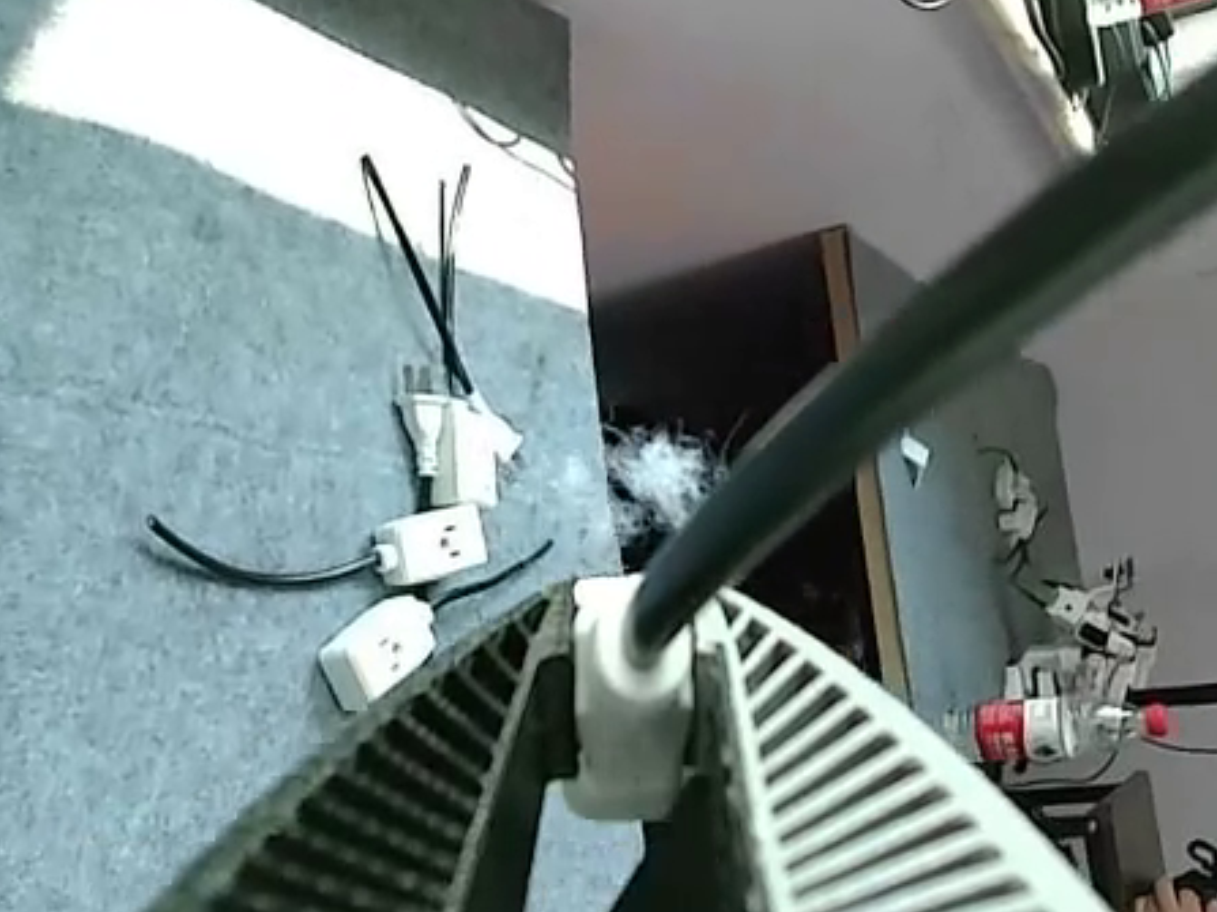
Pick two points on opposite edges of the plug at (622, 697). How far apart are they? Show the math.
Physical size ≈ 1.2 cm
Edge pixels: (574, 695), (691, 701)
Size in the image = √((691 - 574)² + (701 - 695)²) = 117 px
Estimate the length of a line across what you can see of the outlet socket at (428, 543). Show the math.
Physical size ≈ 3.1 cm
Edge pixels: (422, 512), (436, 581)
Size in the image = √((436 - 422)² + (581 - 512)²) = 70 px
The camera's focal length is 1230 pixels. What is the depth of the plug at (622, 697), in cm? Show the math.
Distance = focal length × physical size / size in the image = 1230 × 1.2 / 117 = 12.6 cm
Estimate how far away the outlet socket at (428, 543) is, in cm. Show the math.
Distance = focal length × physical size / size in the image = 1230 × 3.1 / 70 = 54.5 cm
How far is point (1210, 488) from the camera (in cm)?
164.9
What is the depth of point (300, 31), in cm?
55.4
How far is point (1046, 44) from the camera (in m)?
0.778
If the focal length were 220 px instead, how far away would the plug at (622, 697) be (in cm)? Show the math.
Distance = focal length × physical size / size in the image = 220 × 1.2 / 117 = 2.3 cm
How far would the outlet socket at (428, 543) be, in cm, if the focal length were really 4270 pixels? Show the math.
Distance = focal length × physical size / size in the image = 4270 × 3.1 / 70 = 189.1 cm
